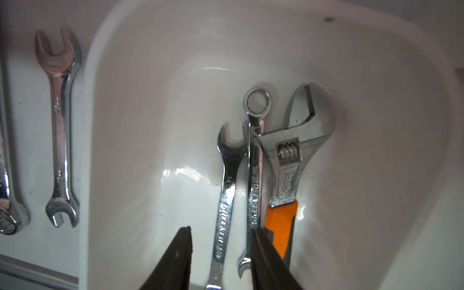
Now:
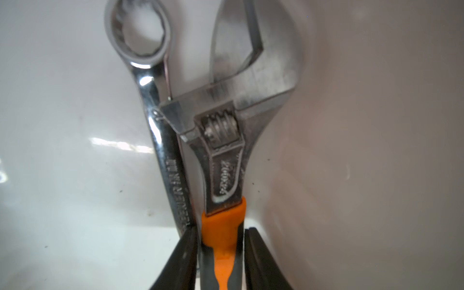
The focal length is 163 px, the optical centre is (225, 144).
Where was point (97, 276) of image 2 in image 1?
hidden
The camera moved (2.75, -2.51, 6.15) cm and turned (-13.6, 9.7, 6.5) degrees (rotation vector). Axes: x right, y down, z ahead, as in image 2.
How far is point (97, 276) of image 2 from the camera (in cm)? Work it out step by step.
Match in image 1: hidden, so can't triangulate
Depth: about 11.5 cm
